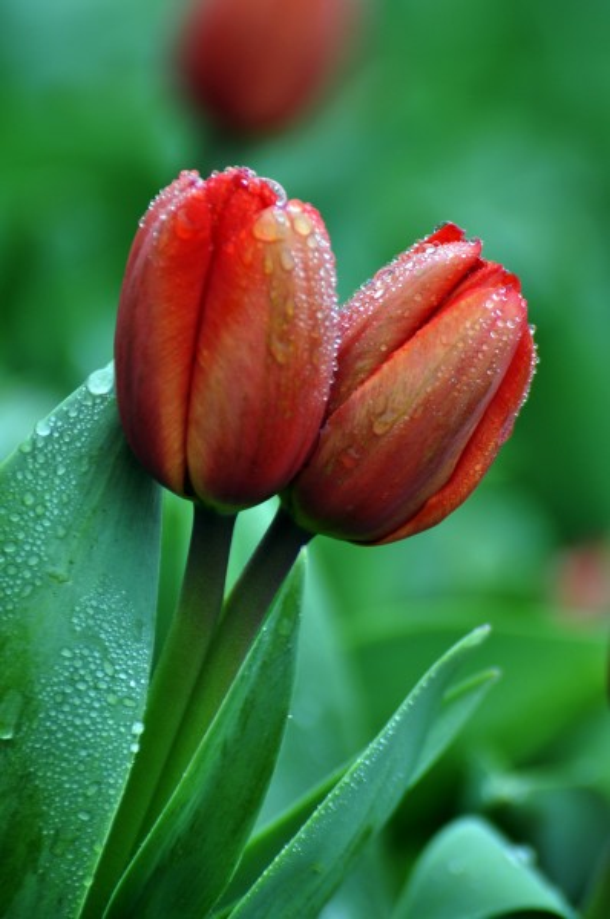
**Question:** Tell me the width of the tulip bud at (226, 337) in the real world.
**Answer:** Approximately 3.6 cm.

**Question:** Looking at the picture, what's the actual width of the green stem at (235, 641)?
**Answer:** Approximately 0.7 cm.

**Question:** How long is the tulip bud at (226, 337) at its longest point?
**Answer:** Approximately 5.7 cm.

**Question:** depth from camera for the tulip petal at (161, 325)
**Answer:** Approximately 42.5 cm.

